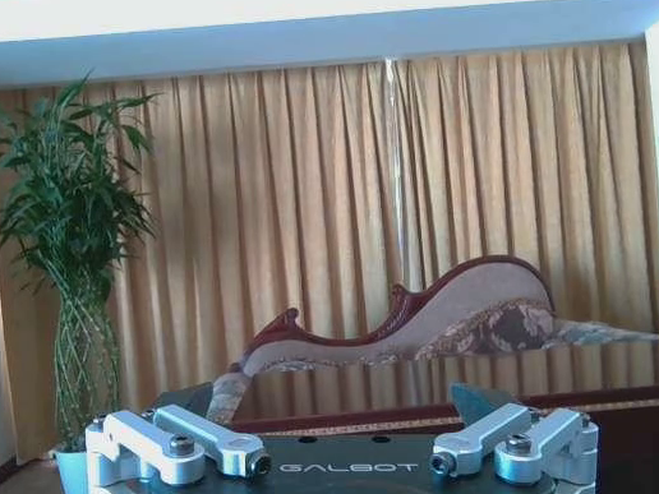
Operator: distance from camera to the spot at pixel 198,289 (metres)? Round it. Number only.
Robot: 3.11
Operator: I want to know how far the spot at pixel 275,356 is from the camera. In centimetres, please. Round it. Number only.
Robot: 244
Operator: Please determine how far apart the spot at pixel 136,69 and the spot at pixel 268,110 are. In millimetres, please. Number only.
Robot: 804
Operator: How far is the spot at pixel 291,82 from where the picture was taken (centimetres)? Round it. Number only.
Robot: 321
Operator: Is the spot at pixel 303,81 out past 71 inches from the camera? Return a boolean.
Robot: true
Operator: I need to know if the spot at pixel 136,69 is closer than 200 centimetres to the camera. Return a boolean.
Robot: false
